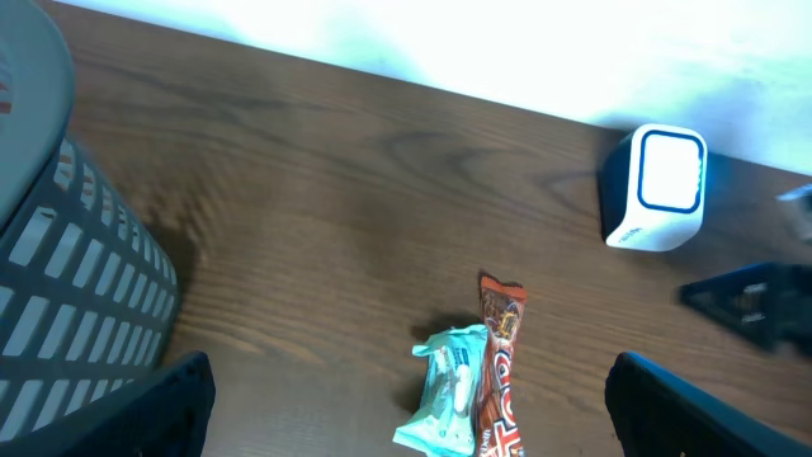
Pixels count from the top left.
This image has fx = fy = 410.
### In this picture, the grey basket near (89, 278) is left of the gripper or right?
left

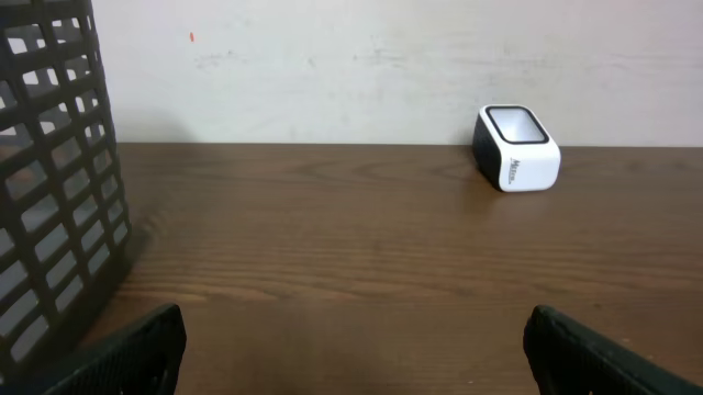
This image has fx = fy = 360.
### In this picture, the grey slatted basket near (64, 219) is left of the gripper or right?
left

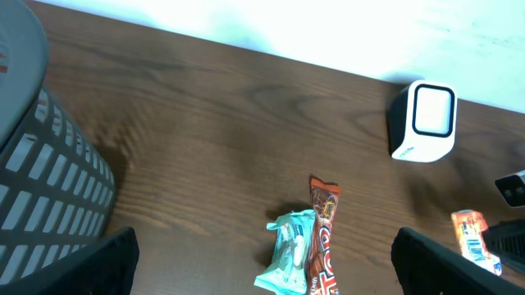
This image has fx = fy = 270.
### In this picture, the grey basket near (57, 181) is left of the gripper or right?
left

